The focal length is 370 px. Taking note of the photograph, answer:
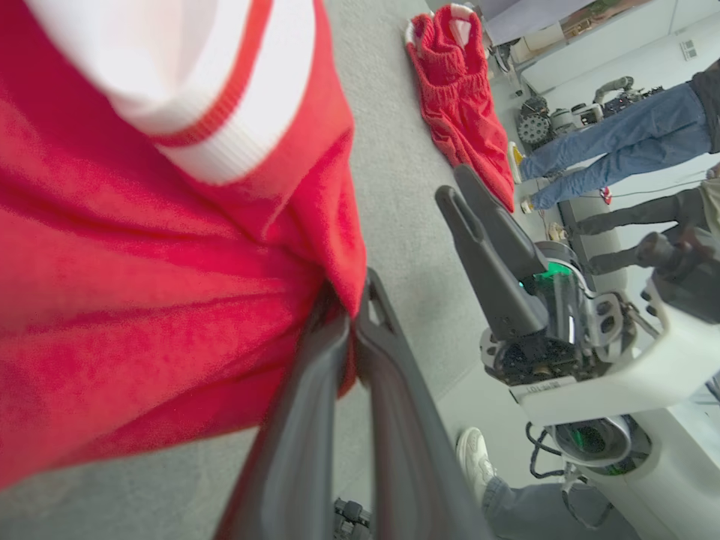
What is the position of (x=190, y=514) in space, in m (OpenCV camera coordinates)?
(-0.059, 0.086, 0.125)

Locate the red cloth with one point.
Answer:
[85, 263]

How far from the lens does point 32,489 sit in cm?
8.6

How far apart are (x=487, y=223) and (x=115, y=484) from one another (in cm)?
20.4

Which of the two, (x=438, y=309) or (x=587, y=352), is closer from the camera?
(x=587, y=352)

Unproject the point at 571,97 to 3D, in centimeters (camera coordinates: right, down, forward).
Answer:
(174.4, -142.5, 301.4)

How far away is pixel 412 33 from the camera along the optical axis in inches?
12.16

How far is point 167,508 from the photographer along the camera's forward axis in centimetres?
11.7

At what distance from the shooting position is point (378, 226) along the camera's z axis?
0.739 ft

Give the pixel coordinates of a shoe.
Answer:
(475, 458)

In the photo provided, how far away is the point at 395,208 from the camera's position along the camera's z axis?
0.25 metres

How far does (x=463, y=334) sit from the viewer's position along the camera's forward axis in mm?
340

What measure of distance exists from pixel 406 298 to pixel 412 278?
0.053ft

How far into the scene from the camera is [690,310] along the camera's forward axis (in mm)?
159

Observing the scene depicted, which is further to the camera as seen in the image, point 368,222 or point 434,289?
point 434,289

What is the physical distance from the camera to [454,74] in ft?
0.94

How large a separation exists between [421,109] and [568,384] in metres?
0.24

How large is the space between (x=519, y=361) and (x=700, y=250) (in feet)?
0.29

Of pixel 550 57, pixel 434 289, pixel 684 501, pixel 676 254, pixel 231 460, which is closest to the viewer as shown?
pixel 231 460
